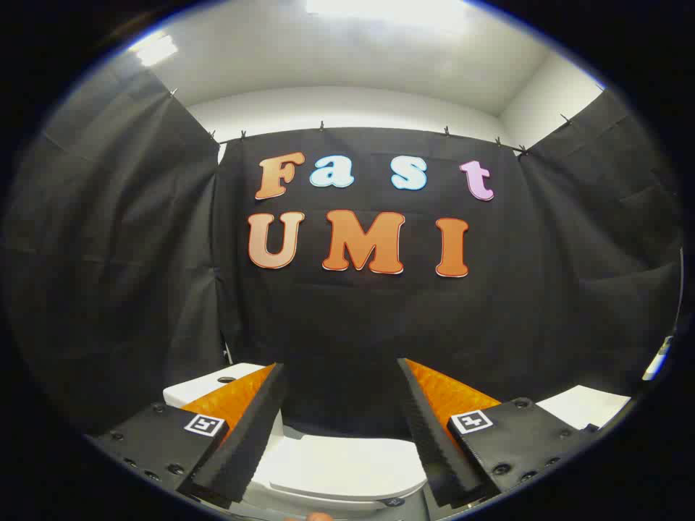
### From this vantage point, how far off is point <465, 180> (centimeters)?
around 109.6cm

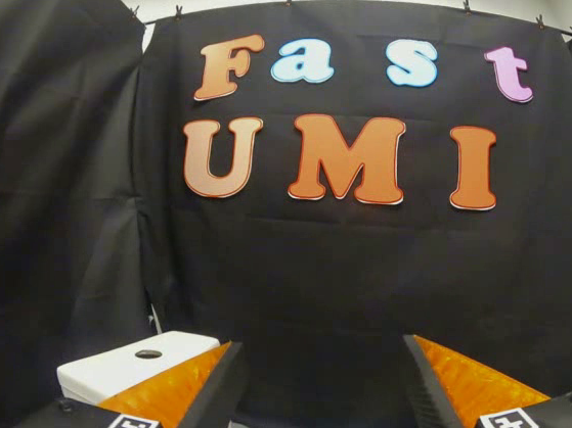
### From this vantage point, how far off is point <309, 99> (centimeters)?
around 111.8cm

